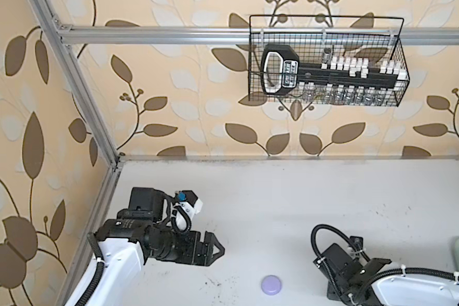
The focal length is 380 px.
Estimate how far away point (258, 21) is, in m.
0.92
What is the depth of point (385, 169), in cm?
120.9
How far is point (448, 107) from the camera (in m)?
1.11
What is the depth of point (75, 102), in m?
1.07
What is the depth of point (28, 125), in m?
0.86
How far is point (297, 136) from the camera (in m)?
1.20
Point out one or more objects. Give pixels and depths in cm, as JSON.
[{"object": "purple round charging case", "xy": [271, 284], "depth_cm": 94.1}, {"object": "black socket holder rail", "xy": [283, 71], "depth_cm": 84.9}]
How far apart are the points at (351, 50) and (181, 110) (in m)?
0.51
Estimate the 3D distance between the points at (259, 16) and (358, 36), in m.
0.24
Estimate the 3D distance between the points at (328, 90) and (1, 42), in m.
0.70
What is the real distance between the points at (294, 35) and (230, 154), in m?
0.46
